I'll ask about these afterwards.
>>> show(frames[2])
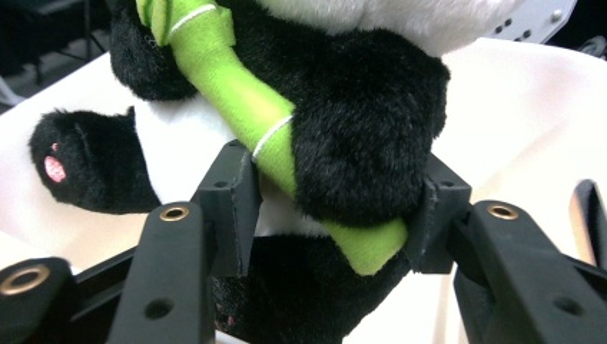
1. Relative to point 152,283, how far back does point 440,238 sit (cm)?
2.8 centimetres
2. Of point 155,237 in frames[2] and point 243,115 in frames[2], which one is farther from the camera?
point 243,115 in frames[2]
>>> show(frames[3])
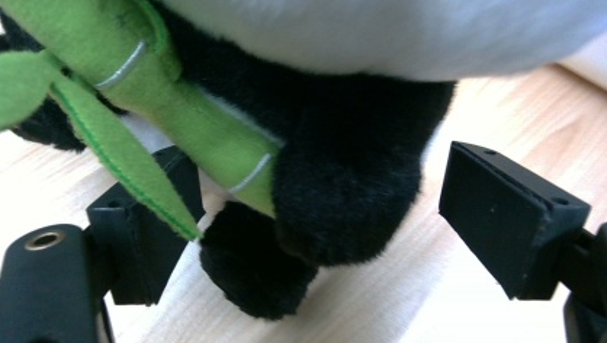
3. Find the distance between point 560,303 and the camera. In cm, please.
14.2 centimetres
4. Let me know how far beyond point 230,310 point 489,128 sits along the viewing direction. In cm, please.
4.4 centimetres
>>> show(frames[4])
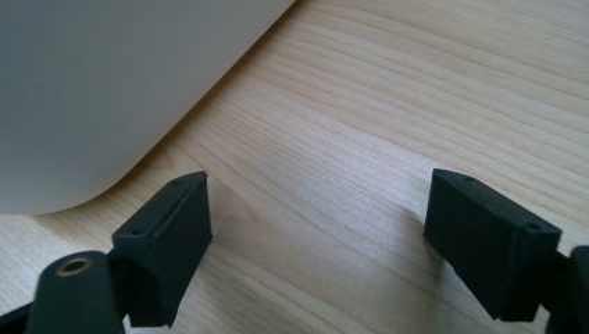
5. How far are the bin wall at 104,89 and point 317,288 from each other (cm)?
9.9 centimetres
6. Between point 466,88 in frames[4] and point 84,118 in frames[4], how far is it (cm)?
15.9 centimetres
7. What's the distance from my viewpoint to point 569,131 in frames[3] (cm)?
18.5 centimetres
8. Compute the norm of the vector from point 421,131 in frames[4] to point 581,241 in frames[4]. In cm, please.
7.0 centimetres
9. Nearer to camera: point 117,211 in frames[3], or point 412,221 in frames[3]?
point 117,211 in frames[3]
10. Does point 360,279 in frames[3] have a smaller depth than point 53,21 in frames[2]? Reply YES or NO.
YES
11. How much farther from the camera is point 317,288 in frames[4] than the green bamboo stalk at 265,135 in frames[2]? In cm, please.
2.1 centimetres
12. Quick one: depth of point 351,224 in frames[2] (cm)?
8.4 centimetres
